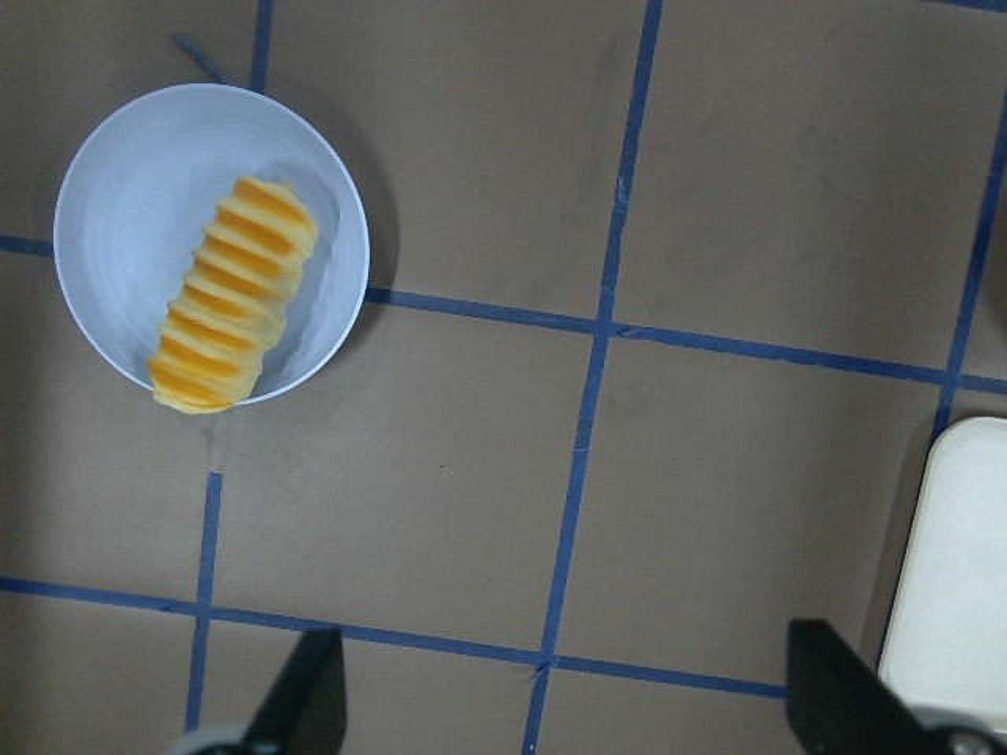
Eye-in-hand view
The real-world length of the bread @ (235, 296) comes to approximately 0.152 metres.
